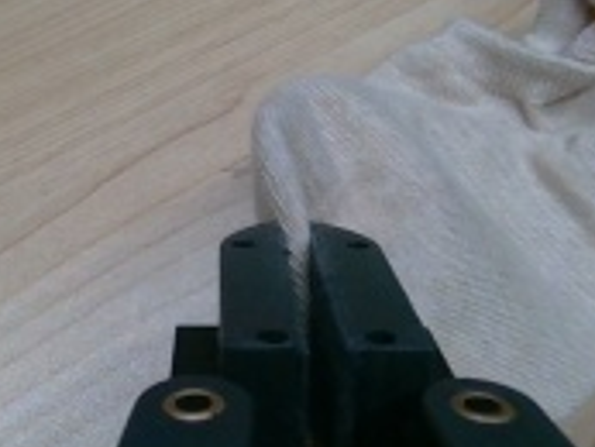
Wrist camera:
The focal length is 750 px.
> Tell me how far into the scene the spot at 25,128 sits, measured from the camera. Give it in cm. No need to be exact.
18 cm.
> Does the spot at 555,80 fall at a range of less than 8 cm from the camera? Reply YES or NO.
NO.
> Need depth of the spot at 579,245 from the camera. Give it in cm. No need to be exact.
16 cm.
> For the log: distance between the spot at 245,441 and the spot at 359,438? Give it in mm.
17 mm.
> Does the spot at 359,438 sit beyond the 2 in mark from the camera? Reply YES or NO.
YES.
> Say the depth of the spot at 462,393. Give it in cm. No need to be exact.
8 cm.
